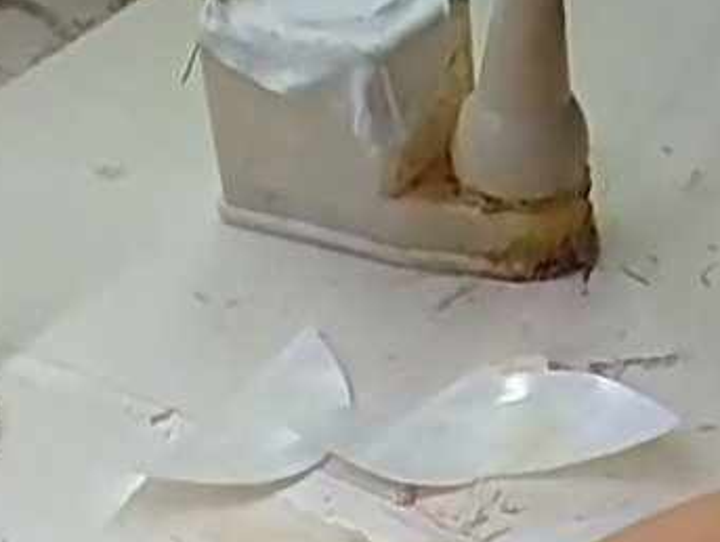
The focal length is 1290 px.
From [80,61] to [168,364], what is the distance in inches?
10.70

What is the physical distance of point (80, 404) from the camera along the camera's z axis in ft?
1.983

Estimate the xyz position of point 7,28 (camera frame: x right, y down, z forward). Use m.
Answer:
(-0.261, -0.180, 0.967)

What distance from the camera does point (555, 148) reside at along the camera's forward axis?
2.125 ft

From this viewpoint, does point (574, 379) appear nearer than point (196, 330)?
Yes

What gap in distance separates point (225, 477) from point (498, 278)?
0.624 ft

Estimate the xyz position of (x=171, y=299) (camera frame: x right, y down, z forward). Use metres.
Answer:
(-0.097, 0.015, 0.668)

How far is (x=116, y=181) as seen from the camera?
77.6 cm

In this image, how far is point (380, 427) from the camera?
57.4cm

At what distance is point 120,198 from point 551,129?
0.895 ft

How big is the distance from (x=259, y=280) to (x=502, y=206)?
0.132m

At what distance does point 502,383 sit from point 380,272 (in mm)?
115

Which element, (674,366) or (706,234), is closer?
(674,366)

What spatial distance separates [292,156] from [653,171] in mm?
244

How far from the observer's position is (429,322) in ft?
2.081

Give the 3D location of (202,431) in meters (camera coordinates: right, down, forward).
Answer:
(-0.071, 0.072, 0.579)

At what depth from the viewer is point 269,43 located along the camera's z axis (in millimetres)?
634

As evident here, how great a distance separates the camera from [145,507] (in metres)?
0.538

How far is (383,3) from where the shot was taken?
2.097 ft

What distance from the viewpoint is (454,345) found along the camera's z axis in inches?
24.75

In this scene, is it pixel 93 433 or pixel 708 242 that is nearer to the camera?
pixel 93 433
